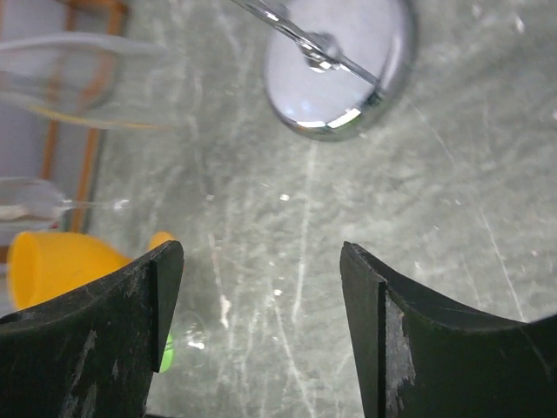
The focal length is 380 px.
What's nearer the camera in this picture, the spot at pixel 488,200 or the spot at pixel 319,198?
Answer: The spot at pixel 488,200.
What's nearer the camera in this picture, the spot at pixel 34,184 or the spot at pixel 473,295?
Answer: The spot at pixel 473,295.
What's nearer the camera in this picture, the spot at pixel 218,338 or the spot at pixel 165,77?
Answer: The spot at pixel 218,338.
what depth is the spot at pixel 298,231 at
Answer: ~361 mm.
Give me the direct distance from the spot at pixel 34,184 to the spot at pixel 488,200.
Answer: ~506 mm.
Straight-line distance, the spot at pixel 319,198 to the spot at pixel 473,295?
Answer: ~147 mm.
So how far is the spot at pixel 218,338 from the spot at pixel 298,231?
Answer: ~168 mm.
